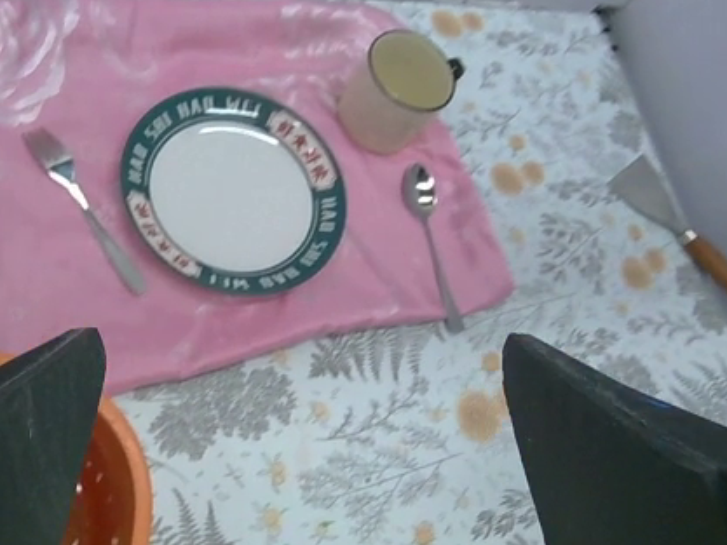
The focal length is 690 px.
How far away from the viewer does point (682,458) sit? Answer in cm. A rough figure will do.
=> 8
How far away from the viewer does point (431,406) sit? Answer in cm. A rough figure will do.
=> 61
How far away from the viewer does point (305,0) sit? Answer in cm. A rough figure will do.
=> 67
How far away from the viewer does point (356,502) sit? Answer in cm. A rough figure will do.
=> 55
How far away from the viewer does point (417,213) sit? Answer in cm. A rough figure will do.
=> 67
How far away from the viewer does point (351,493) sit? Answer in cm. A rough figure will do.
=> 55
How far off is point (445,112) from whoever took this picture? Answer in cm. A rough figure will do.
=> 75
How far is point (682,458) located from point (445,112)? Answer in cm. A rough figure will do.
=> 69
